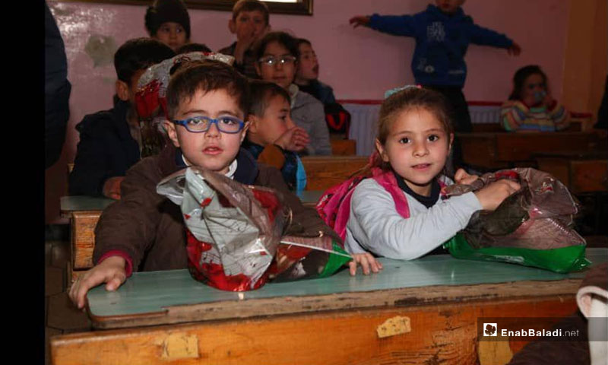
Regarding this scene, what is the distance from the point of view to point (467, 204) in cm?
176

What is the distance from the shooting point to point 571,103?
23.7 ft

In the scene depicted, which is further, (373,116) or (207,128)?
(373,116)

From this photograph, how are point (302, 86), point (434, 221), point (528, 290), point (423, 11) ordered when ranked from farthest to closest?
point (423, 11) > point (302, 86) > point (434, 221) > point (528, 290)

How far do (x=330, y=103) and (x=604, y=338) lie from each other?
4.26 metres

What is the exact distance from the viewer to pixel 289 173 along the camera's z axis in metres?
3.00

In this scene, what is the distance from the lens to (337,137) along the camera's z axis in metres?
5.21

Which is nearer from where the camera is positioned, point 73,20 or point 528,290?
point 528,290

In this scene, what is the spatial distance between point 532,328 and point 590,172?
3102 millimetres

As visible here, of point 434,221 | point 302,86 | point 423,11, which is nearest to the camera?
point 434,221

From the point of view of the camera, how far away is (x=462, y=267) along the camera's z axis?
5.50 ft

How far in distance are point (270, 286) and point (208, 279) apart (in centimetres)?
13

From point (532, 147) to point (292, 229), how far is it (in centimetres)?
404

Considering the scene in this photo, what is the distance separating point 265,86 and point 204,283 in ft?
6.62

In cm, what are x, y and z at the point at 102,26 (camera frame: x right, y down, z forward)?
(-158, -122, 544)

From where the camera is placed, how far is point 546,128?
6609 millimetres

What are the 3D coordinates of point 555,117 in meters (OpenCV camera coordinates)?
(2.45, -0.63, 6.74)

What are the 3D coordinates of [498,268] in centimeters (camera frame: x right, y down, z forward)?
(47, 21, 167)

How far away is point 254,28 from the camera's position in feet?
16.9

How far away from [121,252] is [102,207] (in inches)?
34.1

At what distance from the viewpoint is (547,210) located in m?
1.68

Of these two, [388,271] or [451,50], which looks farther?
[451,50]

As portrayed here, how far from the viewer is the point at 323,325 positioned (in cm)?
130
